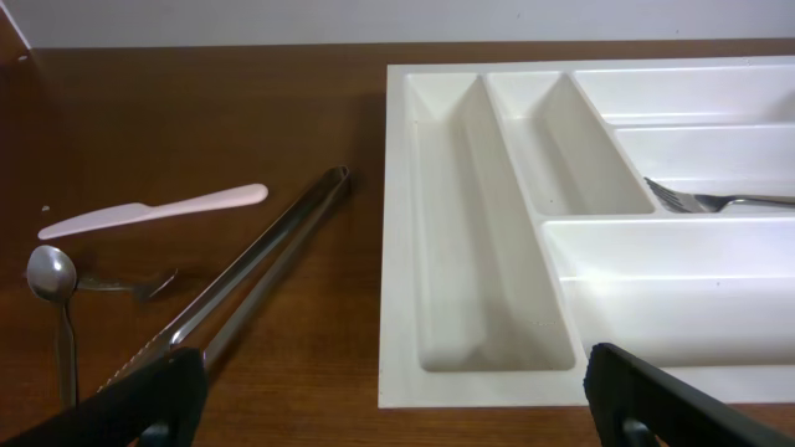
Which way could the metal spoon at (51,267) slide in the image and risk hitting the fork at (686,203), right or left?
A: left B: right
Answer:
B
In image coordinates where x increases rightward, what sign, positive or negative, does the horizontal displacement from the fork at (686,203) to the metal spoon at (51,267) have?
A: negative B: positive
Answer:
A
